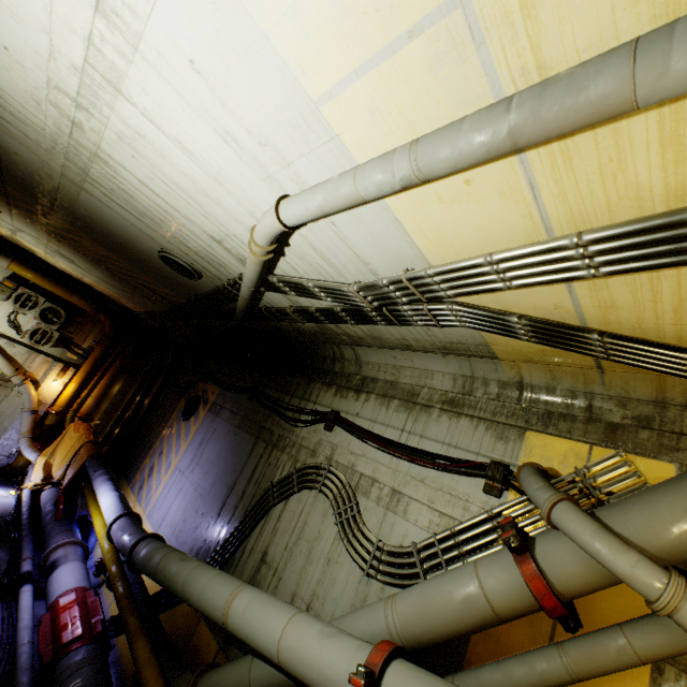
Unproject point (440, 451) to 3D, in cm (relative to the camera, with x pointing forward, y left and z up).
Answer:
(470, -133, -147)

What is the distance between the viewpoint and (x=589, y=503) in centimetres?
339

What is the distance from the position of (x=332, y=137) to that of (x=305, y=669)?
177 inches

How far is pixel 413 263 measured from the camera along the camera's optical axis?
3.36m

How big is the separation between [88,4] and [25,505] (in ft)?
42.9

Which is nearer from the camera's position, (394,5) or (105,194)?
(394,5)

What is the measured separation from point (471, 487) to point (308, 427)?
330 centimetres

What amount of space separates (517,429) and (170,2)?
494 cm

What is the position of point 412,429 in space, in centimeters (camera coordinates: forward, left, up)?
(514, -104, -129)

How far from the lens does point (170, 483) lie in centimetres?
885

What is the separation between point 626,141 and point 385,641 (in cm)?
400

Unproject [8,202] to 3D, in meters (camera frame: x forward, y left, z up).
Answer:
(7.78, 7.60, 3.20)

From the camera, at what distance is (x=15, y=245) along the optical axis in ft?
41.4

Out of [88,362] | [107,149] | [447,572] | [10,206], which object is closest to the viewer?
[447,572]

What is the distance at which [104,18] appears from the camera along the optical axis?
7.79 feet

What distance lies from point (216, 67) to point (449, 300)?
9.13 ft

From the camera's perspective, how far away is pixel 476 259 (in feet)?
9.01

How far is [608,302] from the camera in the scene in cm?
272

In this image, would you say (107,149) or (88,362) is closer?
(107,149)

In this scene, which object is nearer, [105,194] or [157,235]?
[105,194]

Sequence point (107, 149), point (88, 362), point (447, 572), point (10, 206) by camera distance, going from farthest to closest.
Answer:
point (88, 362), point (10, 206), point (107, 149), point (447, 572)

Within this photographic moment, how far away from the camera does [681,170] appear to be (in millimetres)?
1725

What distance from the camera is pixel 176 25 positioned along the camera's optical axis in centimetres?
219
